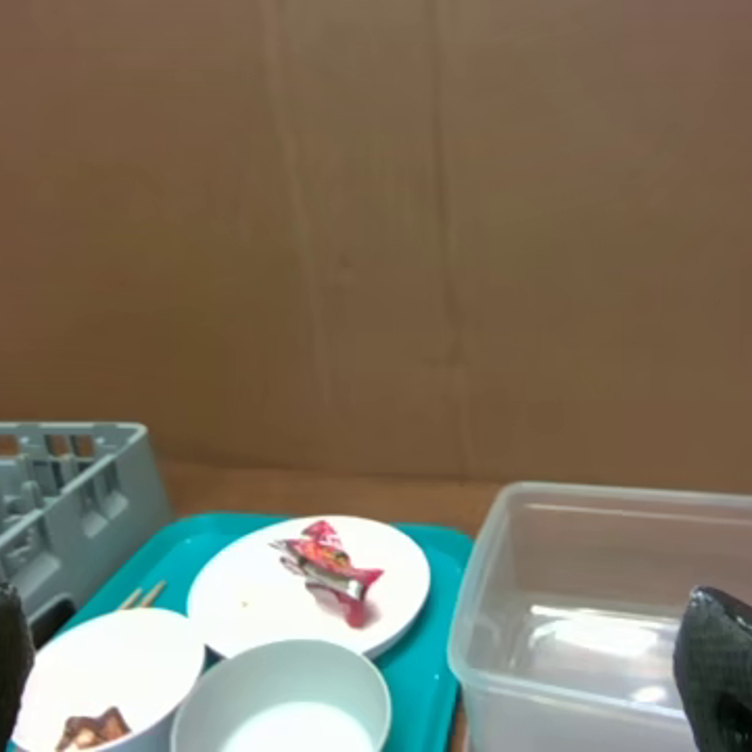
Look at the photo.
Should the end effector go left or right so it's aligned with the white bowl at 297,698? left
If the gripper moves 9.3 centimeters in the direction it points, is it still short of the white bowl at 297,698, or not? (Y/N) Y
